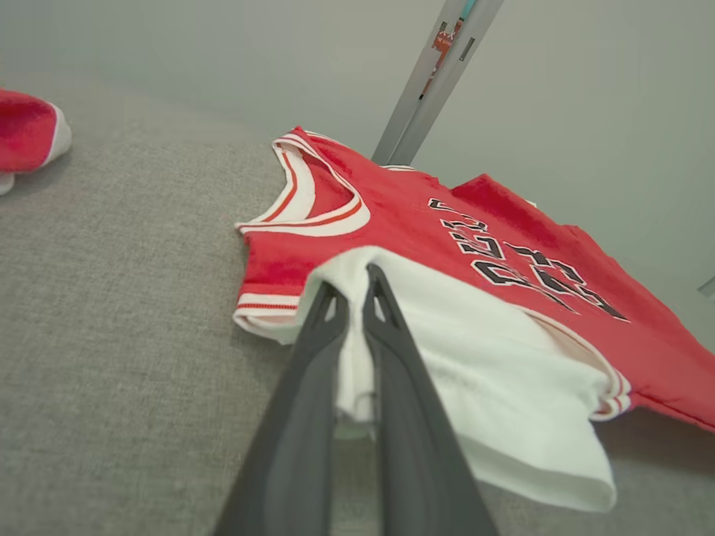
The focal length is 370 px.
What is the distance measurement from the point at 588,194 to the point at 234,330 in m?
0.840

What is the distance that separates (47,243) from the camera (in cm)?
14.8

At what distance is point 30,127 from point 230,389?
0.520ft

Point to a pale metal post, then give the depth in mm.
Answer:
[429,83], 596 mm

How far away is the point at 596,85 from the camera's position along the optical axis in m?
0.623

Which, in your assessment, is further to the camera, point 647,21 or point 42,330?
point 647,21

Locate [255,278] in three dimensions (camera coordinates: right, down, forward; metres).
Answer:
(-0.047, 0.005, 0.167)

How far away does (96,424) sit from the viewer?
0.370 ft

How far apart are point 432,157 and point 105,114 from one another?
55.3 centimetres

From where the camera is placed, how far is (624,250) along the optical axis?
35.35 inches

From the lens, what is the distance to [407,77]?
1.910 ft

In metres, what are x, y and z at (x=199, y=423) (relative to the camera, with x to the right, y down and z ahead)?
(-0.056, 0.055, 0.126)

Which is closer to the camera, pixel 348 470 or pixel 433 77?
pixel 348 470

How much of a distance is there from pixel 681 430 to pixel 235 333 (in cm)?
28.9

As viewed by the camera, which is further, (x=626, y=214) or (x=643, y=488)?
(x=626, y=214)

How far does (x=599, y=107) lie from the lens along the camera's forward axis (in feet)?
2.133

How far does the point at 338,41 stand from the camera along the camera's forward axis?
1.756ft

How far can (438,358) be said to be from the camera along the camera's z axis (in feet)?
0.350
